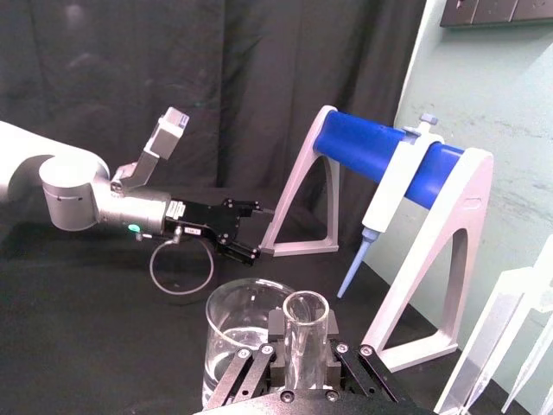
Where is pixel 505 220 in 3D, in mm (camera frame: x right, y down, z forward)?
(486, 27, 716)

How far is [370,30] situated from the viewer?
0.867 meters

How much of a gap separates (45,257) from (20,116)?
421 millimetres

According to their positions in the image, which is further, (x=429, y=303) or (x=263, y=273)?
(x=429, y=303)

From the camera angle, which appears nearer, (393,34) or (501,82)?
(501,82)

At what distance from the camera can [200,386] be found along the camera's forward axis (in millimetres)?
361

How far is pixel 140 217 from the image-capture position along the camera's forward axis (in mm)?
436

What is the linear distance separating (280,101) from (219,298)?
0.691 m

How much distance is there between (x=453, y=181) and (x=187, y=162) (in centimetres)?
70.0

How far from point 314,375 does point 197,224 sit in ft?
1.132

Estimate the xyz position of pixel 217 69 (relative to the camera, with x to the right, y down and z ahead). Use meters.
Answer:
(-0.140, -0.332, 0.812)

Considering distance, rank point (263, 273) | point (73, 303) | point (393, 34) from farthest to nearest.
point (393, 34) → point (263, 273) → point (73, 303)

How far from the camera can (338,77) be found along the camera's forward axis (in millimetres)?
912

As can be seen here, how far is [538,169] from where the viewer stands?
65.4 cm

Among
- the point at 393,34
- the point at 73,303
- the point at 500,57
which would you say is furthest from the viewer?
the point at 393,34

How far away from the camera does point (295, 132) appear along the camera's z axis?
953mm

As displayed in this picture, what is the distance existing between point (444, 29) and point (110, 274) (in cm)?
91.7

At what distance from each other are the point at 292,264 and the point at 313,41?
0.573m

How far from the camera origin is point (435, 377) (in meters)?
0.427

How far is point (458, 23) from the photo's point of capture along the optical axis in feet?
2.537

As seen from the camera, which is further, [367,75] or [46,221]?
[367,75]

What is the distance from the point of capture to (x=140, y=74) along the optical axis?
0.773m

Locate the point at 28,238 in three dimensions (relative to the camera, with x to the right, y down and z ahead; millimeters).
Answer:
(-410, 49, 558)
